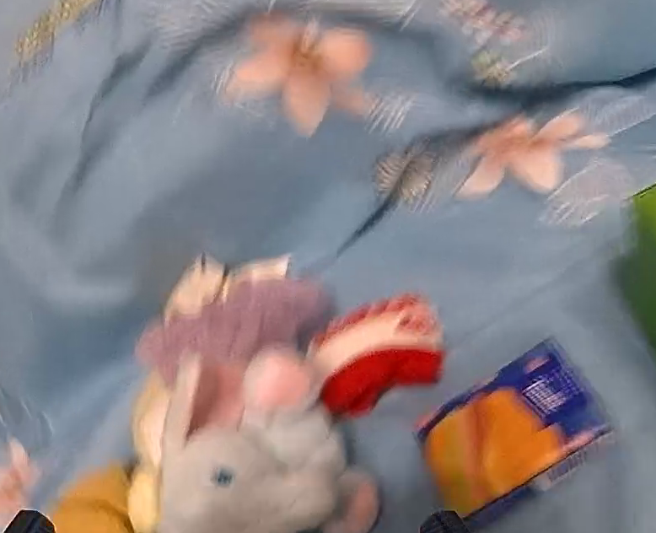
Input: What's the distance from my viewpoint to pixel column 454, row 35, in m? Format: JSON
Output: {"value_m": 0.315}
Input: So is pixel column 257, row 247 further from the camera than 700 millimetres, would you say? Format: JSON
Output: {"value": false}
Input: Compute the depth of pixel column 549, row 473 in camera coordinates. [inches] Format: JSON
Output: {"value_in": 7.0}
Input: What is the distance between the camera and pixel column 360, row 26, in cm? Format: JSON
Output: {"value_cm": 31.2}
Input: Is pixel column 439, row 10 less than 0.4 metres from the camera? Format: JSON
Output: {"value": true}
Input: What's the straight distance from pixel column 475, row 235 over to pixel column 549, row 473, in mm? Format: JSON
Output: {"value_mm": 167}
